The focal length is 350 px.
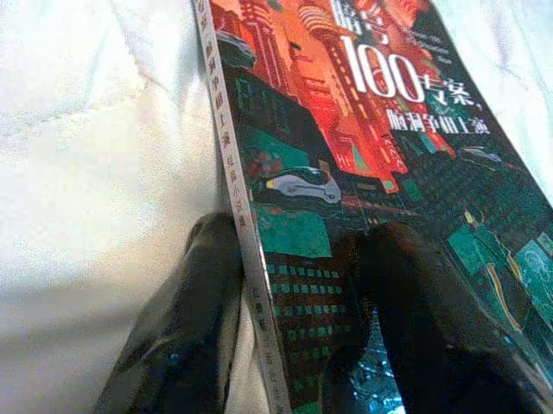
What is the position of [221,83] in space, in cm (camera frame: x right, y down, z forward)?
(-1.7, -3.7, 10.4)

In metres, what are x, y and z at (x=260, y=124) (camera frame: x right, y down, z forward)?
(-0.006, -0.024, 0.102)

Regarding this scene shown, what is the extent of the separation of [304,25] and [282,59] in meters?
0.024

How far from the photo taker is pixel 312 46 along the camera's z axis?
0.132 metres

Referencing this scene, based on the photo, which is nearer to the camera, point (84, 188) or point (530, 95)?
point (84, 188)

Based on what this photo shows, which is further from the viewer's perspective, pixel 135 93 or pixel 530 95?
pixel 530 95

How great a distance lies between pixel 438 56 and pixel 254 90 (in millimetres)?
124

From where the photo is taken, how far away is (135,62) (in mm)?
102

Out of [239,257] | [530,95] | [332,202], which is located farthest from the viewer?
[530,95]

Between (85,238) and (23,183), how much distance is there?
18 millimetres

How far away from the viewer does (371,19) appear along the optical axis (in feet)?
0.535

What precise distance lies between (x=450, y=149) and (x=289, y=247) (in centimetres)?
10.0

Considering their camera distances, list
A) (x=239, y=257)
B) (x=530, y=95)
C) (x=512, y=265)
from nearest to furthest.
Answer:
(x=239, y=257) < (x=512, y=265) < (x=530, y=95)

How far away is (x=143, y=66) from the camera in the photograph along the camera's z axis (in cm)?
10.3

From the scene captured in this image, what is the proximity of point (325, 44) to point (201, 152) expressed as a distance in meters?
0.070

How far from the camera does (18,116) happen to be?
8.2 centimetres

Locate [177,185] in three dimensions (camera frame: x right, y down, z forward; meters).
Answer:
(-0.028, -0.006, 0.097)

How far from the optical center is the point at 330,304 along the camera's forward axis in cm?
8.9

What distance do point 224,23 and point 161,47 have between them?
2.1 centimetres

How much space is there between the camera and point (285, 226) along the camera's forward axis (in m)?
0.092

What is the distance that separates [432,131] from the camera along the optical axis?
0.152m

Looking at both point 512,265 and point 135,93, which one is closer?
point 135,93

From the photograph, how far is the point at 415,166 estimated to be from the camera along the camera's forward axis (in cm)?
13.6
